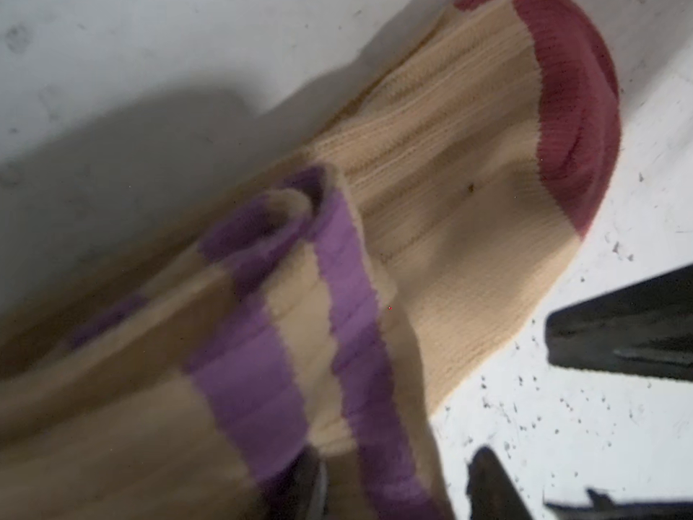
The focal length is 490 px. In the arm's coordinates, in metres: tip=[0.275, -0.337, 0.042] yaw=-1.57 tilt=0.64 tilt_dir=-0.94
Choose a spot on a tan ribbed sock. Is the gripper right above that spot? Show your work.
Tan ribbed sock: pixel (454, 161)
Where the gripper would land: (390, 477)
Offset right in the picture ≈ 0.027 m
Offset up in the picture ≈ 0.056 m
Picture right, in the arm's axes = (cos(yaw), sin(yaw)) = (cos(-1.57), sin(-1.57)) = (0.001, -1.000)
Picture up, in the arm's axes = (-sin(yaw), cos(yaw)) = (1.000, 0.001)
Move = offset right × picture right + offset up × picture up = 0.027 × (0.001, -1.000) + 0.056 × (1.000, 0.001) = (0.056, -0.027) m
Target = tip + move = (0.275, -0.337) + (0.056, -0.027) = (0.331, -0.364) m
Length of the move = √(0.056² + (-0.027)²) = 0.062 m
Lined up (within 0.02 m)? 0.062 ≥ 0.02, so no
